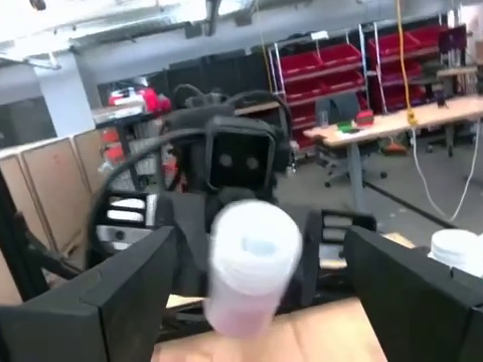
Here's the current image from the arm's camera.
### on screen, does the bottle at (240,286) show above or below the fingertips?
The bottle at (240,286) appears below the fingertips in the picture.

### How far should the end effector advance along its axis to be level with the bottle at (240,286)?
14 mm along the approach axis.

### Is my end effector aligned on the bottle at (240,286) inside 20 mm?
nope

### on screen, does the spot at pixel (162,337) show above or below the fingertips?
In the picture, the spot at pixel (162,337) is below the fingertips.

